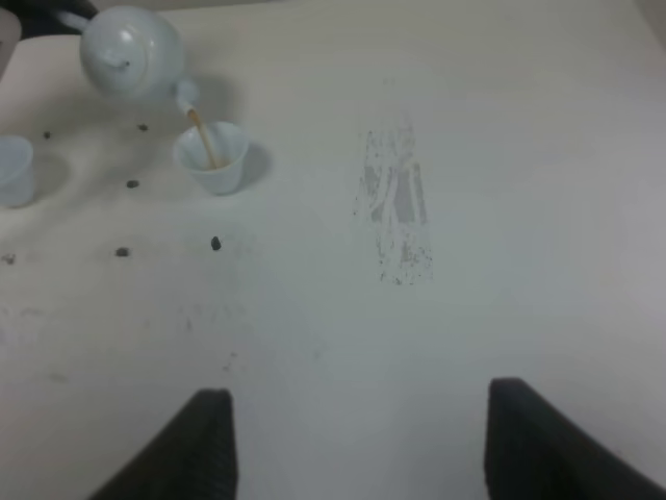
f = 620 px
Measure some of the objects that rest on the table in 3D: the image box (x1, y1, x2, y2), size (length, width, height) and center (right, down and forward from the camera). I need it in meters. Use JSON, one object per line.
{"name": "white cup", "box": [173, 122, 249, 195], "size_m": [0.056, 0.046, 0.040], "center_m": [-0.091, -0.065, 0.490]}

